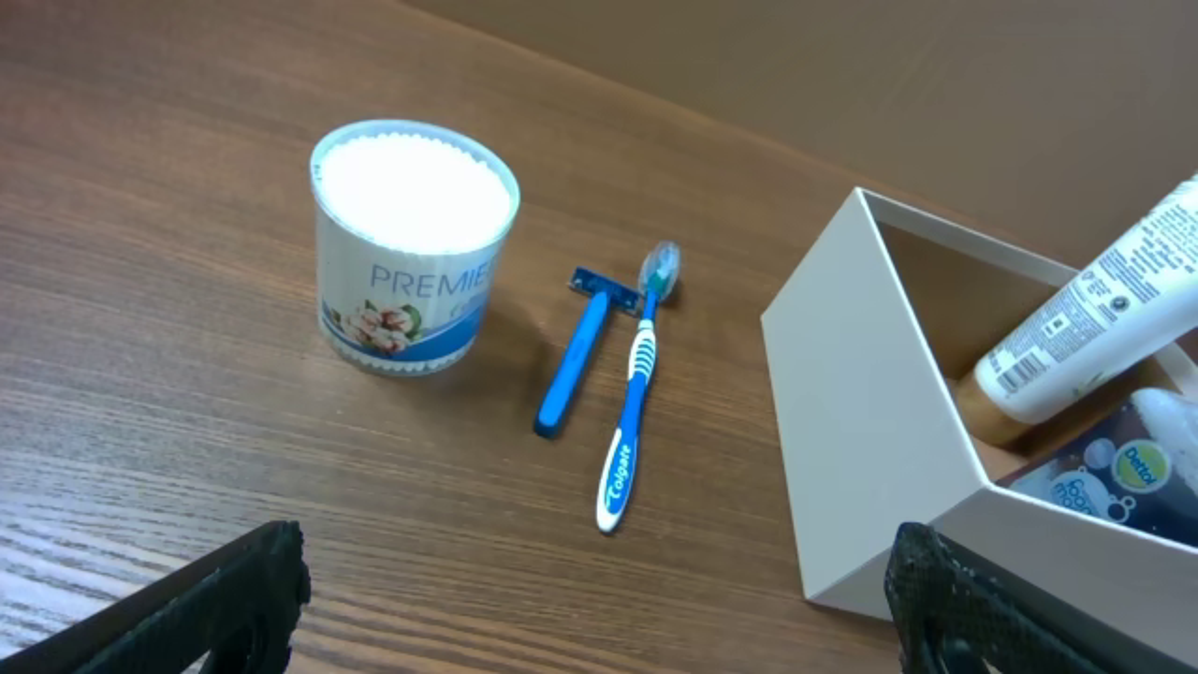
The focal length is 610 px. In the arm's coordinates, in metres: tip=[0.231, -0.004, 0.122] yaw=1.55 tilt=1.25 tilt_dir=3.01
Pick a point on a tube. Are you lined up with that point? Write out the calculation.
Tube: at (1105, 300)
Going straight down, the gripper lands: below the picture
Offset right in the picture ≈ 0.286 m
Offset up in the picture ≈ 0.192 m
Picture right, in the arm's axes = (cos(yaw), sin(yaw)) = (cos(1.55), sin(1.55)) = (0.021, 1.000)
Picture up, in the arm's axes = (-sin(yaw), cos(yaw)) = (-1.000, 0.021)
Move = offset right × picture right + offset up × picture up = 0.286 × (0.021, 1.000) + 0.192 × (-1.000, 0.021) = (-0.186, 0.290) m
Goal = tip + move = (0.231, -0.004) + (-0.186, 0.290) = (0.045, 0.286) m
Length of the move = √((-0.186)² + 0.290²) = 0.345 m
Lined up (within 0.02 m)? 0.345 ≥ 0.02, so no
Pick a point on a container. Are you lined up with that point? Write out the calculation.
Container: at (860, 431)
Going straight down, the gripper lands: below the picture
Offset right in the picture ≈ 0.145 m
Offset up in the picture ≈ 0.111 m
Picture right, in the arm's axes = (cos(yaw), sin(yaw)) = (cos(1.55), sin(1.55)) = (0.021, 1.000)
Picture up, in the arm's axes = (-sin(yaw), cos(yaw)) = (-1.000, 0.021)
Move = offset right × picture right + offset up × picture up = 0.145 × (0.021, 1.000) + 0.111 × (-1.000, 0.021) = (-0.108, 0.147) m
Goal = tip + move = (0.231, -0.004) + (-0.108, 0.147) = (0.123, 0.143) m
Length of the move = √((-0.108)² + 0.147²) = 0.182 m
Lined up (within 0.02 m)? 0.182 ≥ 0.02, so no
